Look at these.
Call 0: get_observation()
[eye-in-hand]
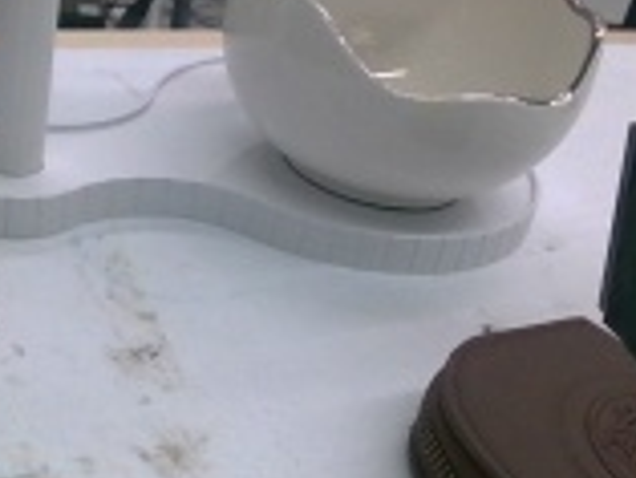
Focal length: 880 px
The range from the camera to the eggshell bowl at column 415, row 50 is 14.9 inches.
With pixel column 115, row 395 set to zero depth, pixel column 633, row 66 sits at 15.3 inches.
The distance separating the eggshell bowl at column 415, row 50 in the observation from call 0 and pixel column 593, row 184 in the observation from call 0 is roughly 4.6 inches.
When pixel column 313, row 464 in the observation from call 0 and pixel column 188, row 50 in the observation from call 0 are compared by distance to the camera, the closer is pixel column 313, row 464 in the observation from call 0.
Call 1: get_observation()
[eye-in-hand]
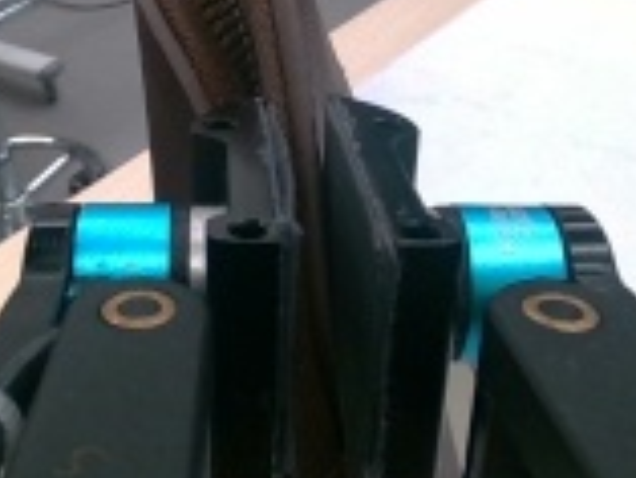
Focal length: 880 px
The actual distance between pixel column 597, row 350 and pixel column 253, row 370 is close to 1.3 inches.
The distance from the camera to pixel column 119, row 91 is 71.0 inches.
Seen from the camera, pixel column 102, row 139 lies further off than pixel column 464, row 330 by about 61.9 inches.
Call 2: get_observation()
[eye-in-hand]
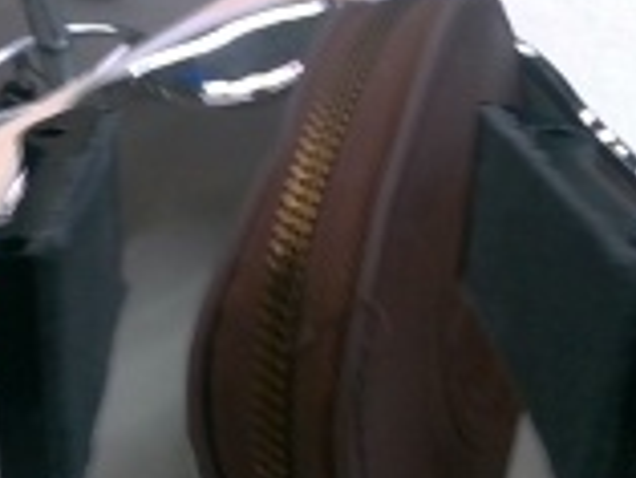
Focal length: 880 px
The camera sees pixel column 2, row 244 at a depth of 3.2 inches.
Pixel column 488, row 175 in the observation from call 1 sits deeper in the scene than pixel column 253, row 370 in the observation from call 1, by 13.8 inches.
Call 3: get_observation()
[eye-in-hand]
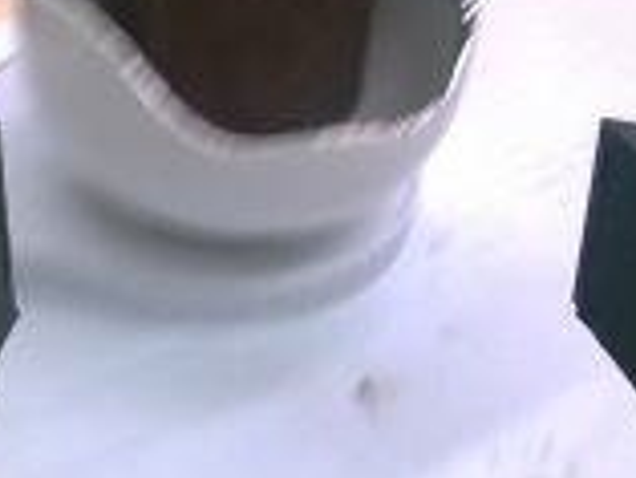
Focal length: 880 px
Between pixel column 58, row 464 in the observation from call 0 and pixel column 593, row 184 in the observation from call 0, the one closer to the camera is pixel column 58, row 464 in the observation from call 0.
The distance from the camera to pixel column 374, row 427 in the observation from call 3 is 9.9 inches.
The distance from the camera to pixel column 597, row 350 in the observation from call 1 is 2.8 inches.
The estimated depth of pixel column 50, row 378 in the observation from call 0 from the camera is 9.2 inches.
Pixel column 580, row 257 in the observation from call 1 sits 3.5 inches from the camera.
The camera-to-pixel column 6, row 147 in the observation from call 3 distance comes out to 11.6 inches.
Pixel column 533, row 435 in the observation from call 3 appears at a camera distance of 10.3 inches.
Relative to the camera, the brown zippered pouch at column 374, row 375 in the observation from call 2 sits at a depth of 4.4 inches.
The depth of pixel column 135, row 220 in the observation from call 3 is 10.9 inches.
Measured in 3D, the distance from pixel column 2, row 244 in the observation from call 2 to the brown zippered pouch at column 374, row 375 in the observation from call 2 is 2.0 inches.
